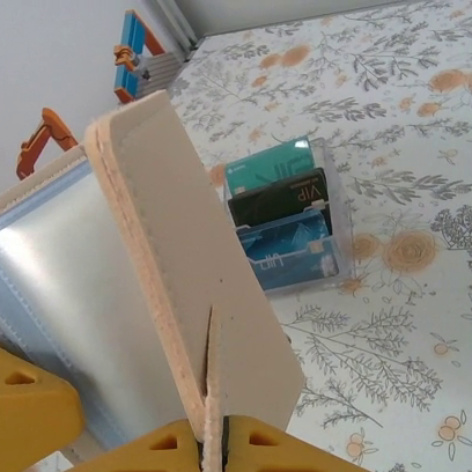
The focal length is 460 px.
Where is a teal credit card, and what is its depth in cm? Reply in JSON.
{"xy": [287, 159], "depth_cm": 41.5}
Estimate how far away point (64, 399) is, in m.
0.113
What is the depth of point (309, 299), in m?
0.403
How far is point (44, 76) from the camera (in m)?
0.695
